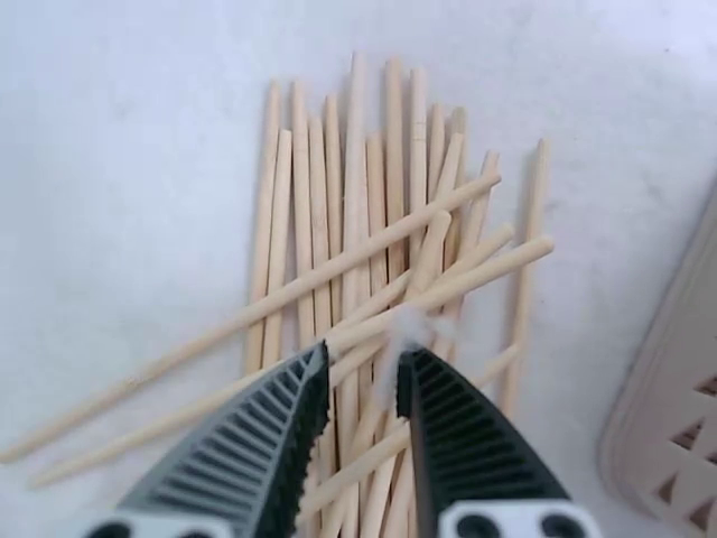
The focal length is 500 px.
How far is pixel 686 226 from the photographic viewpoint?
169 millimetres

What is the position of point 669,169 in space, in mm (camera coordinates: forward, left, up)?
(169, -103, 33)

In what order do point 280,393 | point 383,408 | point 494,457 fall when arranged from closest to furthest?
point 494,457
point 280,393
point 383,408

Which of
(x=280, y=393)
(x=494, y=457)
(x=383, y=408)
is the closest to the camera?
(x=494, y=457)

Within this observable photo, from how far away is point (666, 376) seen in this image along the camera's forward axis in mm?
158

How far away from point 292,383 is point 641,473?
113 millimetres

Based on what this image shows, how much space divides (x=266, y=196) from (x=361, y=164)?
0.034 meters

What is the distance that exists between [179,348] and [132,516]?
0.104 m

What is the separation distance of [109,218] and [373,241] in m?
0.094

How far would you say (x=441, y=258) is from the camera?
0.537 ft

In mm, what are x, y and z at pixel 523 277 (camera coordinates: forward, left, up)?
(169, -55, -2)

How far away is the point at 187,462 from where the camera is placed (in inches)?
3.56

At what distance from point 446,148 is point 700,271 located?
91mm

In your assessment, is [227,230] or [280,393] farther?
[227,230]

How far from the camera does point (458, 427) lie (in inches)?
3.87

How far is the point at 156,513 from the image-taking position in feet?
0.256

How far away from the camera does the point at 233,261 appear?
176 mm

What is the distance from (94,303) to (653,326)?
0.626ft

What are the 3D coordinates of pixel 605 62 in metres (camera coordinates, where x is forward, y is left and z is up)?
(0.171, -0.083, 0.070)

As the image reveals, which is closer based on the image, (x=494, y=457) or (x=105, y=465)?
(x=494, y=457)

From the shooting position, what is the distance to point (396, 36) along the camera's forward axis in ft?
0.573

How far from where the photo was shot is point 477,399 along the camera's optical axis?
4.13 inches

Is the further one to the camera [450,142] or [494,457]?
[450,142]
